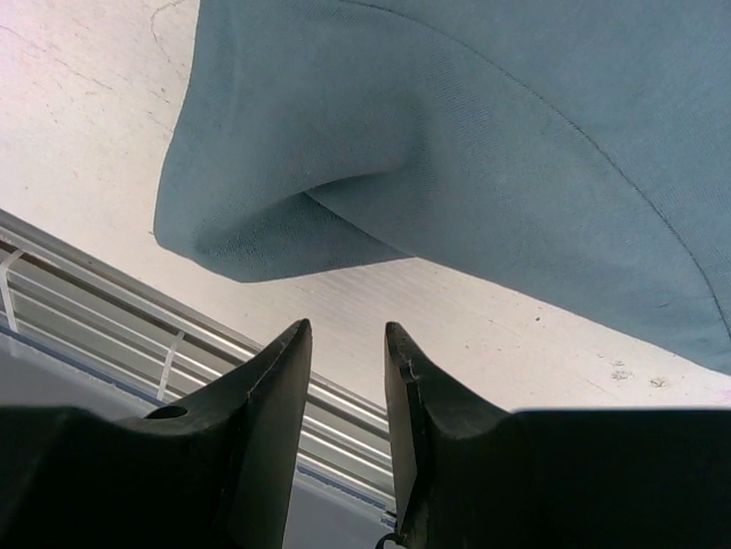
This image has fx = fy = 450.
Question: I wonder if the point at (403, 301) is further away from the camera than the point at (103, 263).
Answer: No

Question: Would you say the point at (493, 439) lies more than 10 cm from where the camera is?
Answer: No

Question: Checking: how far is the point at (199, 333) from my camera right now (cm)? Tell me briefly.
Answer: Estimated at 24.2 cm.

